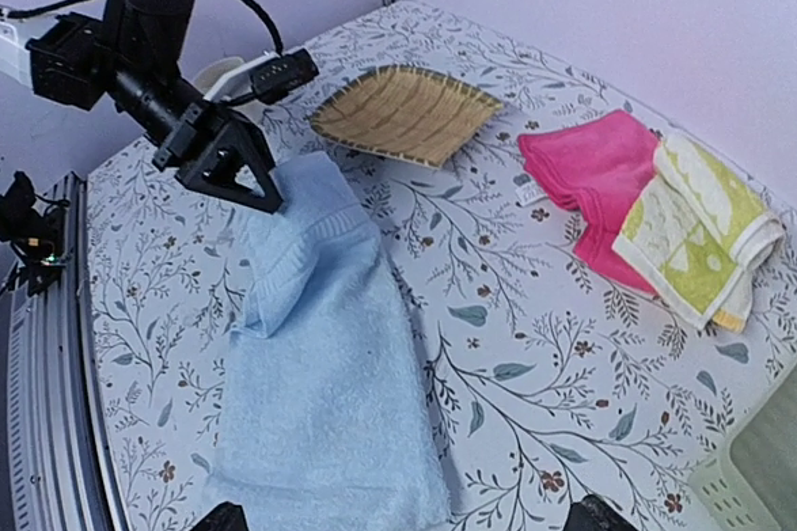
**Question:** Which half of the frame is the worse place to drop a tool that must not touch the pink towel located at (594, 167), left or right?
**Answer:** Right.

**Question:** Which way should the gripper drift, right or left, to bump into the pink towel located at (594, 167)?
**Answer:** Right.

